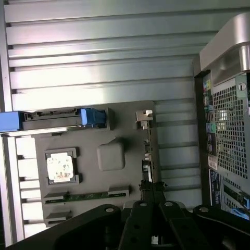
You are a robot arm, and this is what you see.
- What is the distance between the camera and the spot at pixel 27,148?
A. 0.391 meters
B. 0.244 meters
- A
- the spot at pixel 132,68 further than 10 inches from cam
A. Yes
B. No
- A
